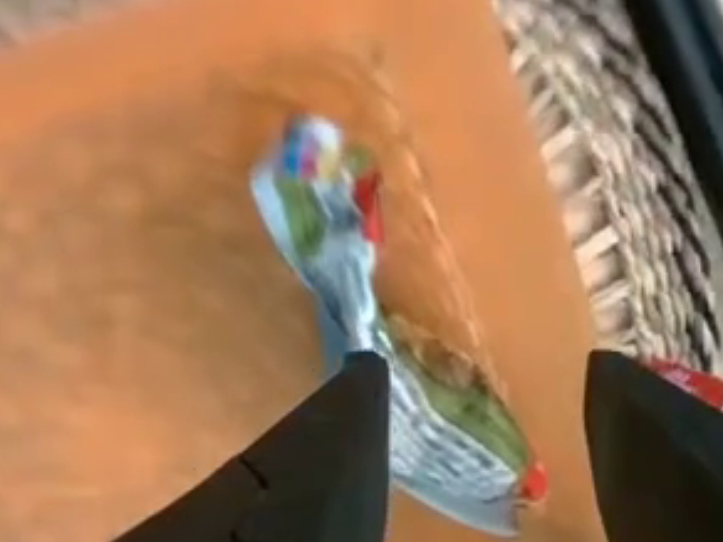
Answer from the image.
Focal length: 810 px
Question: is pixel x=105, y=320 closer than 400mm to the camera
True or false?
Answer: True.

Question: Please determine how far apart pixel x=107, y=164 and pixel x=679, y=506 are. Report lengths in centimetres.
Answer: That's roughly 17.9cm.

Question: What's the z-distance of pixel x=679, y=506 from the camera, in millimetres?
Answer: 75mm.

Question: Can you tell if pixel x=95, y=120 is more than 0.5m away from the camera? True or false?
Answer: False.

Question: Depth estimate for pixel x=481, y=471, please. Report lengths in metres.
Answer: Maybe 0.213m.

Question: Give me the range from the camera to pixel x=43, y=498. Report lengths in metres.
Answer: I'd say 0.223m.

